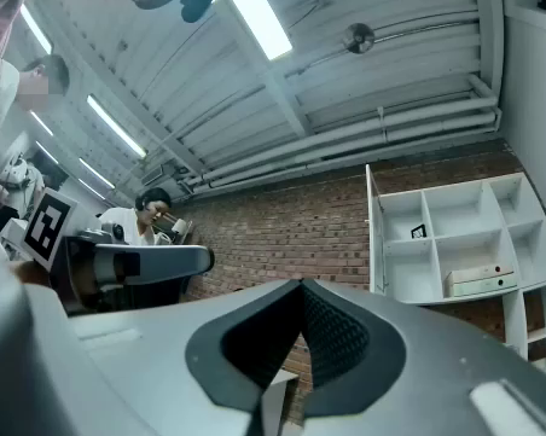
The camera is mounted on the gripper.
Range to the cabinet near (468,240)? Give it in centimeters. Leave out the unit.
65.8
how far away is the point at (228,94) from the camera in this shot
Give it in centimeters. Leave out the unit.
167.1
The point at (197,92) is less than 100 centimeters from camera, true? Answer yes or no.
No
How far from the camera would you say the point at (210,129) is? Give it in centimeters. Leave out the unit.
217.7
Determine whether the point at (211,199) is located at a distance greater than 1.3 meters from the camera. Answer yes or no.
Yes
